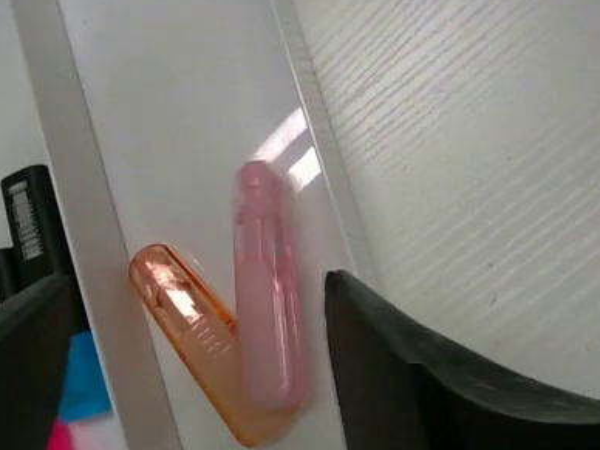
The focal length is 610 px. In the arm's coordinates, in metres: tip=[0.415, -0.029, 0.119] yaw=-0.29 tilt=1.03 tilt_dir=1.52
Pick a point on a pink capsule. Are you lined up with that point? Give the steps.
Pink capsule: pixel (266, 286)
Going straight down, the gripper lands at: (282, 282)
Error right in the picture ≈ -0.006 m
Error up in the picture ≈ -0.002 m
Picture right, in the arm's axes = (cos(yaw), sin(yaw)) = (cos(-0.29), sin(-0.29)) = (0.958, -0.286)
Picture up, in the arm's axes = (-sin(yaw), cos(yaw)) = (0.286, 0.958)
Move = error right × picture right + error up × picture up = -0.006 × (0.958, -0.286) + (-0.002) × (0.286, 0.958) = (-0.006, 0.000) m
New position = tip + move = (0.415, -0.029) + (-0.006, 0.000) = (0.409, -0.029) m
Distance to move = √((-0.006)² + 0.000²) = 0.006 m
Lined up (within 0.02 m)? 0.006 < 0.02, so yes
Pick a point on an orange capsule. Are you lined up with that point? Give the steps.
Orange capsule: pixel (194, 333)
Going straight down, the gripper lands at: (282, 282)
Error right in the picture ≈ -0.037 m
Error up in the picture ≈ -0.019 m
Picture right, in the arm's axes = (cos(yaw), sin(yaw)) = (cos(-0.29), sin(-0.29)) = (0.958, -0.286)
Picture up, in the arm's axes = (-sin(yaw), cos(yaw)) = (0.286, 0.958)
Move = error right × picture right + error up × picture up = -0.037 × (0.958, -0.286) + (-0.019) × (0.286, 0.958) = (-0.041, -0.008) m
New position = tip + move = (0.415, -0.029) + (-0.041, -0.008) = (0.374, -0.037) m
Distance to move = √((-0.041)² + (-0.008)²) = 0.042 m
Lined up (within 0.02 m)? 0.042 ≥ 0.02, so no
